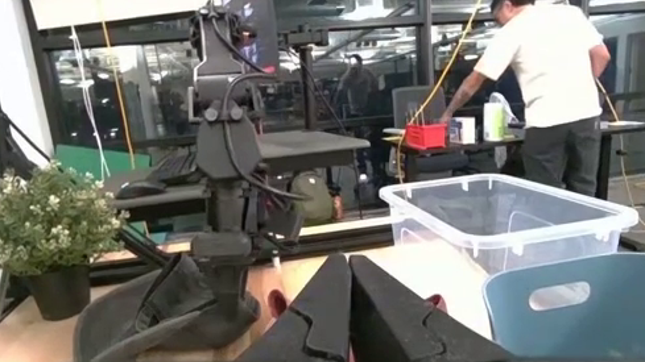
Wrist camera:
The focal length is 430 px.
Operator: Is the spot at (356, 244) located more distant from the camera compared to the spot at (100, 120)? Reply YES or NO.
Robot: NO
Operator: Guess how far the spot at (355, 290) is from the lens. I need it in centimeters.
Robot: ~8.5cm
Operator: Estimate the real-world distance between the spot at (619, 29) and the spot at (356, 244). I need it in centimeters.
Robot: ~441.6cm
Operator: State how much farther from the camera the spot at (561, 115) is than the spot at (45, 175). I need it in centimeters.
Robot: ~155.0cm
Operator: does the spot at (368, 232) exceed 100cm in distance from the camera
Reply YES or NO.
Robot: NO
